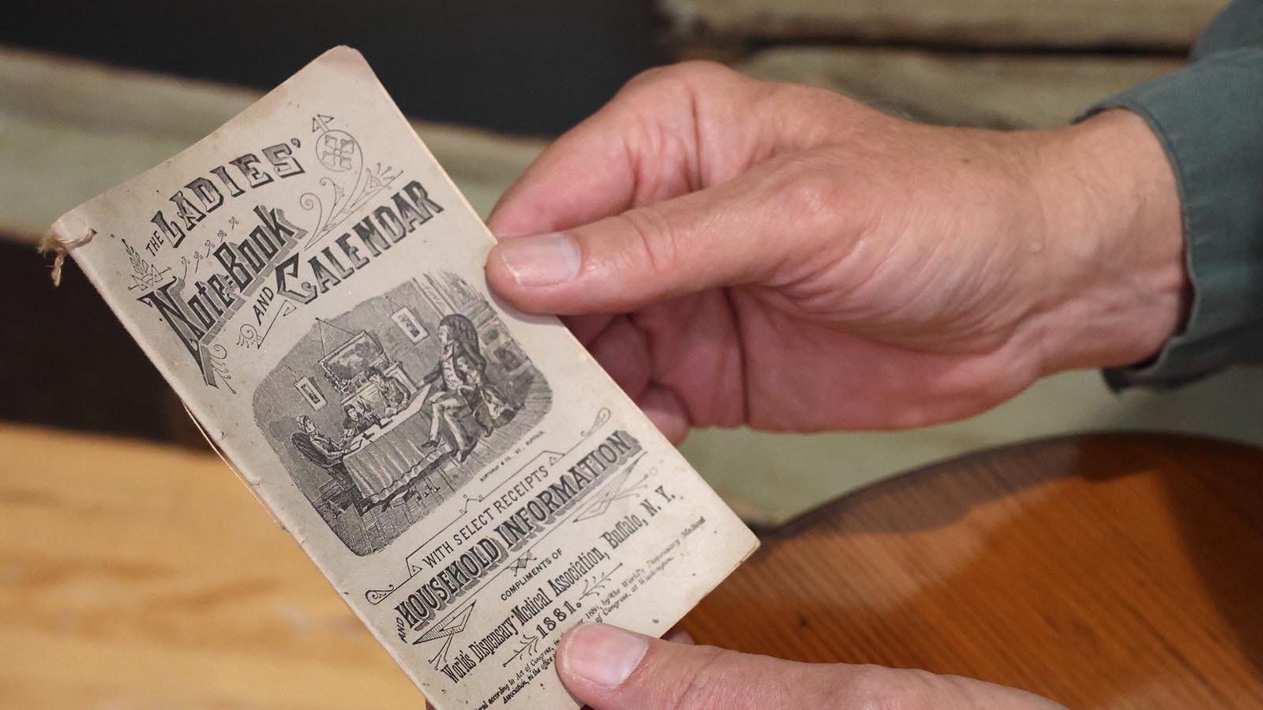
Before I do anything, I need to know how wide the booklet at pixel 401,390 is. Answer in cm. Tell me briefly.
The booklet at pixel 401,390: about 6.4 centimeters.

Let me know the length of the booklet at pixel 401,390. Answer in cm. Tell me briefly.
I'd say 14.0 centimeters.

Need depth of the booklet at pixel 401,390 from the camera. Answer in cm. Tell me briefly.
Depth: 27.5 centimeters.

